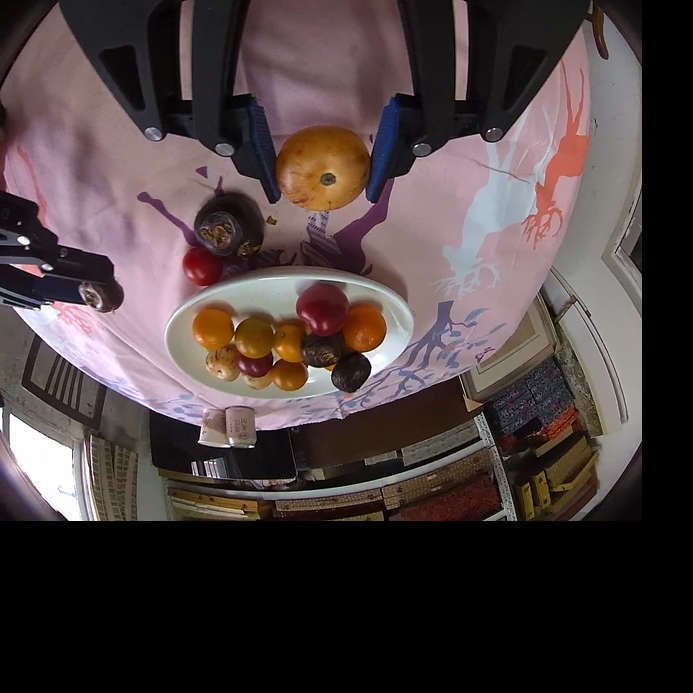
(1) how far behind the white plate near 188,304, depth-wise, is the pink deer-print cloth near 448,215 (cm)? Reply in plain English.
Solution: Relative to the camera, the pink deer-print cloth near 448,215 is deeper than the white plate near 188,304 by 3.1 cm.
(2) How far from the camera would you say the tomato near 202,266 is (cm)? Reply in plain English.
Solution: From the lens, the tomato near 202,266 is about 15.6 cm away.
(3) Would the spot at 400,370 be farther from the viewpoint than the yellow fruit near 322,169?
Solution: yes
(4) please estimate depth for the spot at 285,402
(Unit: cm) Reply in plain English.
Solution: From where the picture was taken, the spot at 285,402 is about 42.7 cm away.
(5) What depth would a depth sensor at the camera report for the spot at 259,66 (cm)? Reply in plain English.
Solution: Seen from the camera, the spot at 259,66 lies at a depth of 9.8 cm.
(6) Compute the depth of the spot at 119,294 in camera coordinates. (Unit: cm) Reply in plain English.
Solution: The z-distance from the camera to the spot at 119,294 is 12.0 cm.
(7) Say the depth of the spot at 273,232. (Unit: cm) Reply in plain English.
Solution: The distance between the lens and the spot at 273,232 is 17.3 cm.
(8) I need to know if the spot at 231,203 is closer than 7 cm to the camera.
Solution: no
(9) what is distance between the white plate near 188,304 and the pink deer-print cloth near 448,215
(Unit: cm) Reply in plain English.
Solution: As the crow flies, the white plate near 188,304 to the pink deer-print cloth near 448,215 is 21.3 cm.
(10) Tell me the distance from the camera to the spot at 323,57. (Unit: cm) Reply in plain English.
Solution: The spot at 323,57 is at a depth of 10.0 cm.
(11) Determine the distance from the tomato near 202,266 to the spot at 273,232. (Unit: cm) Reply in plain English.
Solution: The distance of the tomato near 202,266 from the spot at 273,232 is about 5.6 cm.
